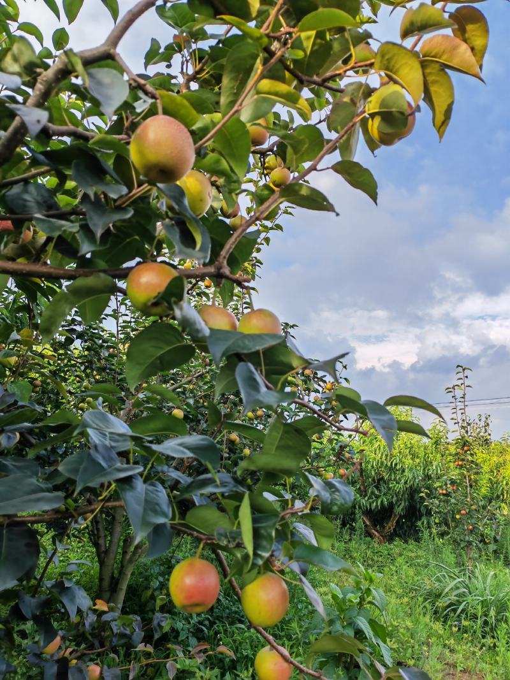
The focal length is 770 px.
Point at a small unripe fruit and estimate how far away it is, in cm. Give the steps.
Position in the image: (162, 150)
Edge pixels: (150, 118), (174, 181)
Size in the image = sqrt((174 - 150)^2 + (181 - 118)^2) = 67 px
Physical size: about 6.3 cm
Distance from the camera = focal length * physical size / size in the image = 770 * 6.3 / 67 = 72.4 cm
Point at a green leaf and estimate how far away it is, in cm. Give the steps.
Position in the image: (438, 95)
Edge pixels: (432, 61), (442, 138)
Size in the image = sqrt((442 - 432)^2 + (138 - 61)^2) = 78 px
Physical size: about 8.2 cm
Distance from the camera = focal length * physical size / size in the image = 770 * 8.2 / 78 = 80.9 cm
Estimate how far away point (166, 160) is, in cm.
70.4
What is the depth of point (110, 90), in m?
0.692
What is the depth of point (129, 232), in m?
0.832
